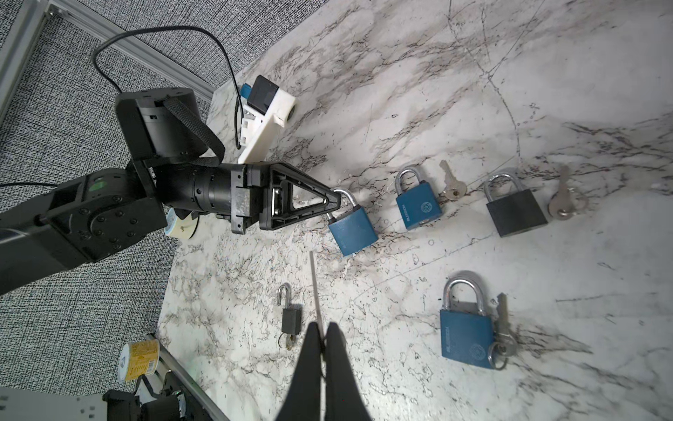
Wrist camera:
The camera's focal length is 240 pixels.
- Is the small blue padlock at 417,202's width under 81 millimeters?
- yes
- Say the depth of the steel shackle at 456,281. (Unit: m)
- Estimated at 0.205 meters.
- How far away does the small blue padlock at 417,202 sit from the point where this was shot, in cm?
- It's about 23.8 centimeters away.
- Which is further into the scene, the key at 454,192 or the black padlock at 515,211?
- It would be the key.
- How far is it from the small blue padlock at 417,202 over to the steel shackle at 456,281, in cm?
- I get 7.6 centimeters.
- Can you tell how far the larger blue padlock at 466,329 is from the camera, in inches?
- Depth: 7.4 inches.
